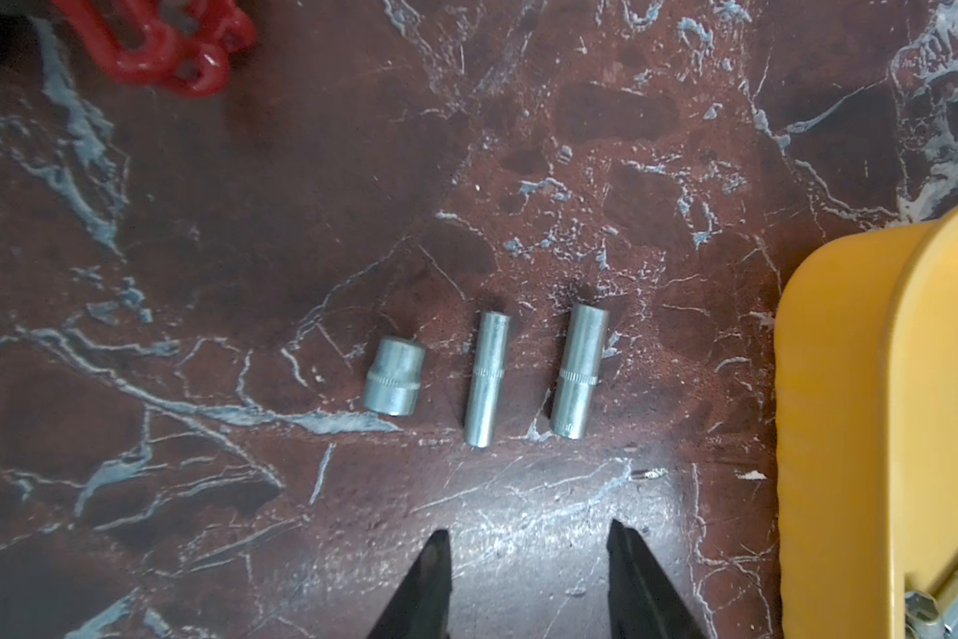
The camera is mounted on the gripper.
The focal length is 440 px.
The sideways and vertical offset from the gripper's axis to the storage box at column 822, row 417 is 0.107 m right and 0.022 m down.
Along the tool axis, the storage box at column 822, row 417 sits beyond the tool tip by 0.065 m.
